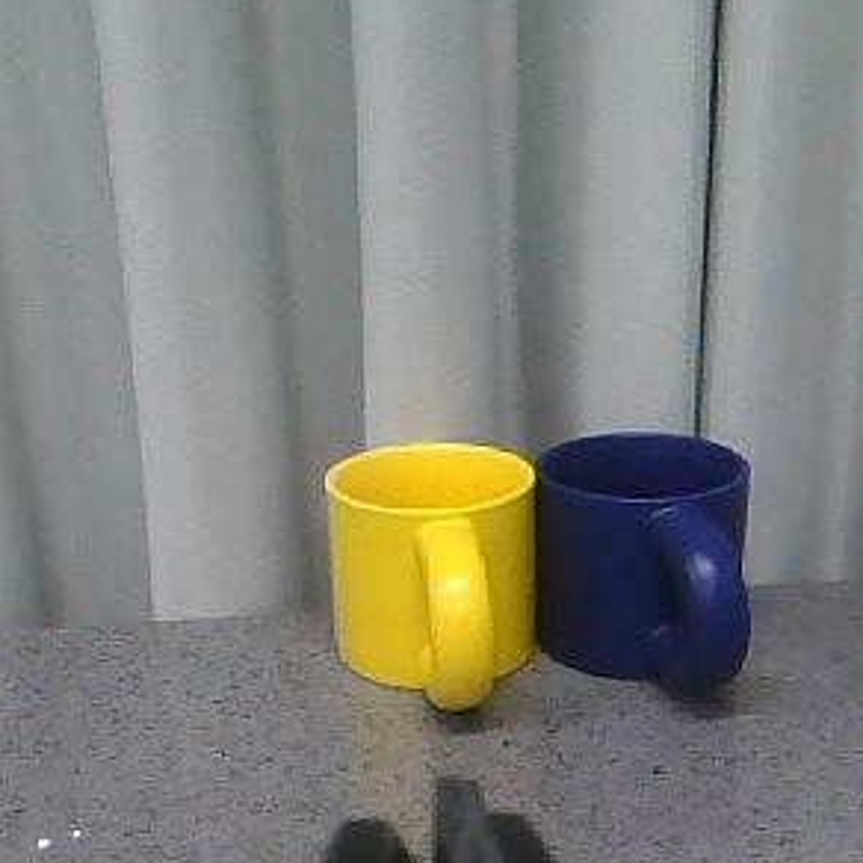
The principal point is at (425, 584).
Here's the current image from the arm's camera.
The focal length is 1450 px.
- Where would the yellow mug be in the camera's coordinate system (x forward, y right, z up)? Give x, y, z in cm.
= (56.9, 0.3, 2.6)
